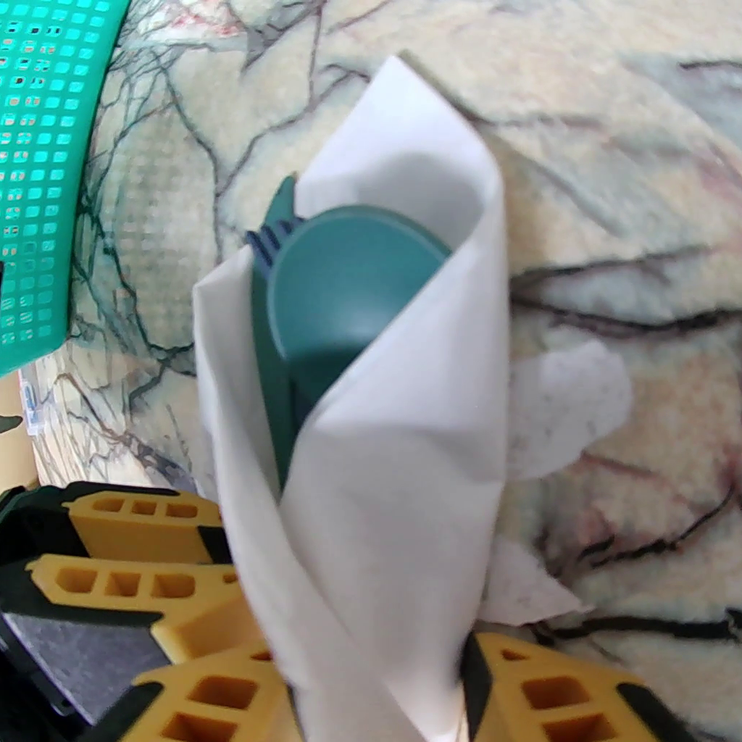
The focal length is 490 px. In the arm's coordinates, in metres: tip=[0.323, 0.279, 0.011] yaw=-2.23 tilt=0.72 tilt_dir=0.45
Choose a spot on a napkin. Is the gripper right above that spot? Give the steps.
Napkin: at (362, 575)
Where the gripper would land: (405, 617)
Error right in the picture ≈ 0.001 m
Error up in the picture ≈ 0.017 m
Picture right, in the arm's axes = (cos(yaw), sin(yaw)) = (cos(-2.23), sin(-2.23)) = (-0.612, -0.790)
Picture up, in the arm's axes = (-sin(yaw), cos(yaw)) = (0.790, -0.612)
Move = error right × picture right + error up × picture up = 0.001 × (-0.612, -0.790) + 0.017 × (0.790, -0.612) = (0.013, -0.011) m
New position = tip + move = (0.323, 0.279) + (0.013, -0.011) = (0.336, 0.268) m
Distance to move = √(0.013² + (-0.011)²) = 0.017 m
Lined up (within 0.02 m)? 0.017 < 0.02, so yes
